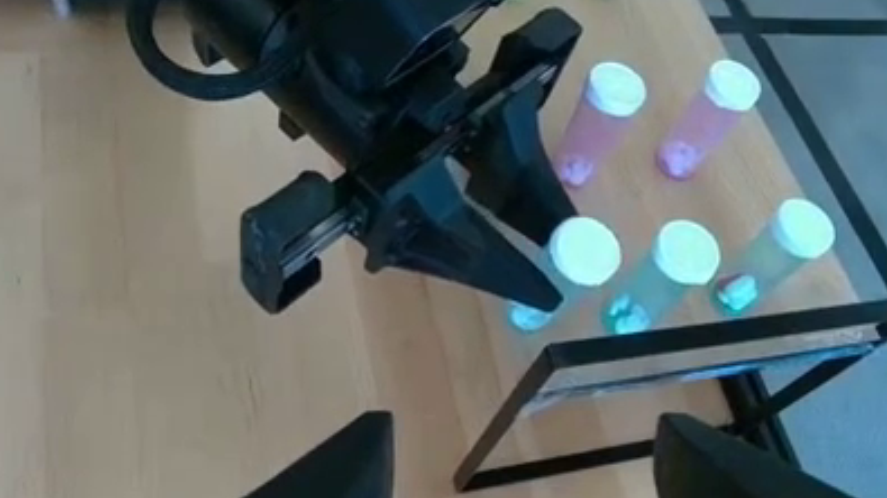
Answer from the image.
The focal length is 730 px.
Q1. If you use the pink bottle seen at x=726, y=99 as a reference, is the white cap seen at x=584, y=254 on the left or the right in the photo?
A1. left

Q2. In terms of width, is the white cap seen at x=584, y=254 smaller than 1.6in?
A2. yes

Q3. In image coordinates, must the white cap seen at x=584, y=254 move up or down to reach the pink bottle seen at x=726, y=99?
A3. up

